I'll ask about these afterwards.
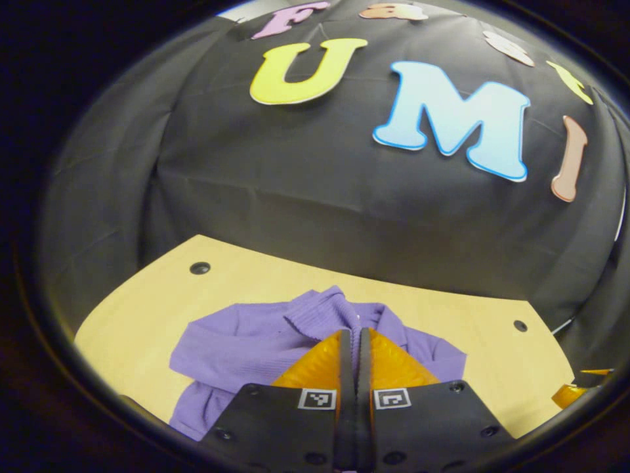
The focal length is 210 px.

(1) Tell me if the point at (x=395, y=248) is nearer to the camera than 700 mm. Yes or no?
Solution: Yes.
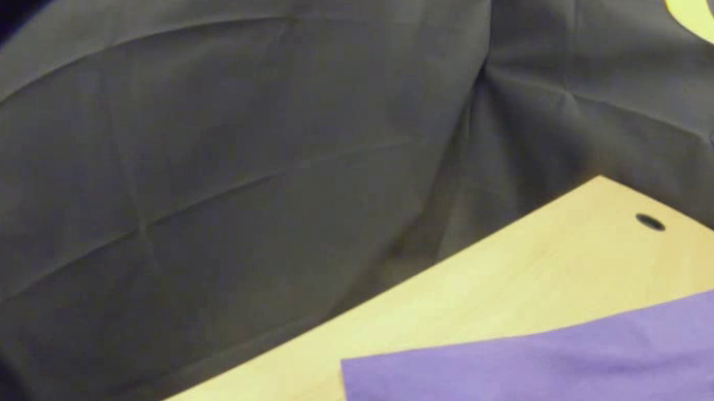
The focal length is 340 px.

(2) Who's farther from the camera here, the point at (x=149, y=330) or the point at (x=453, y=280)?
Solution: The point at (x=149, y=330).
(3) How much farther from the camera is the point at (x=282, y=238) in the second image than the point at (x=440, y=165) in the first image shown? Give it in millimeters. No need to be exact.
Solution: 353 mm.
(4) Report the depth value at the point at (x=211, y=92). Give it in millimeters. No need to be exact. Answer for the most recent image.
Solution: Around 568 mm.
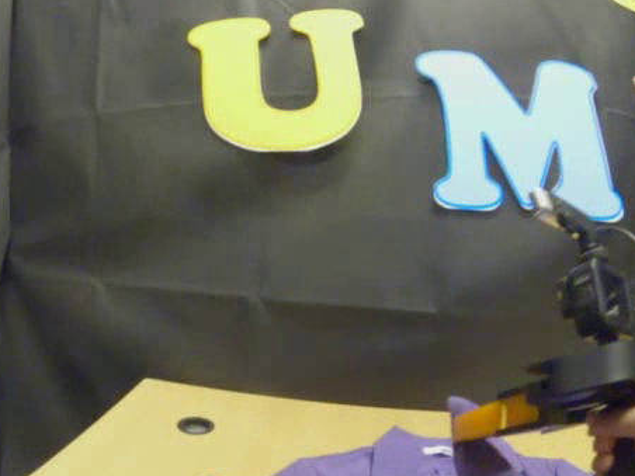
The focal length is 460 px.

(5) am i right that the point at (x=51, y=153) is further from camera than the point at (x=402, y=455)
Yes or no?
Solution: Yes.
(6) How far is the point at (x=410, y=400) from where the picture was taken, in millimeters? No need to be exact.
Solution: Around 803 mm.
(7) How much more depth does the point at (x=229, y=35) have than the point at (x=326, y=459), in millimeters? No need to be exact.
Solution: Around 380 mm.
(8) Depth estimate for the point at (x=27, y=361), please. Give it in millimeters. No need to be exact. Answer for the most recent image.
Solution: Around 928 mm.
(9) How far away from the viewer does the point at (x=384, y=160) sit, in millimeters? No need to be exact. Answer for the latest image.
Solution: Around 842 mm.
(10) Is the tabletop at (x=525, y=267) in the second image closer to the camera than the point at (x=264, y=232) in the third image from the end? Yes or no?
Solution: Yes.
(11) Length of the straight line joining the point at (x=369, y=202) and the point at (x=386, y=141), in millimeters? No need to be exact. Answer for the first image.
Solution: Around 175 mm.
